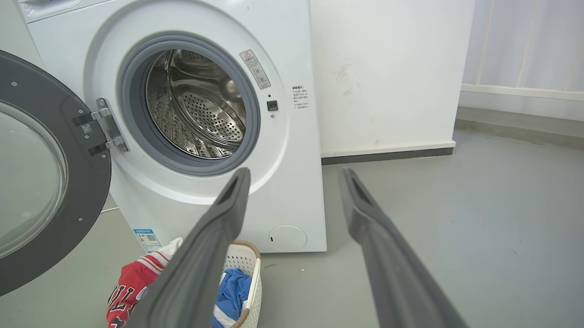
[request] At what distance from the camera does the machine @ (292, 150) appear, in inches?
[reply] Roughly 20.7 inches
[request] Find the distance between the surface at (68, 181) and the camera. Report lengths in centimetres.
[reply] Roughly 47.3 centimetres
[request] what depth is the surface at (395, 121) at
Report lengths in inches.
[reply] Roughly 42.0 inches
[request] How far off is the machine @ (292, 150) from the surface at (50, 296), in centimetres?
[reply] Roughly 93.1 centimetres
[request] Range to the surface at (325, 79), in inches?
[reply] Roughly 39.8 inches
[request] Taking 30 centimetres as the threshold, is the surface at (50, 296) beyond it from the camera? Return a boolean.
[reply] True
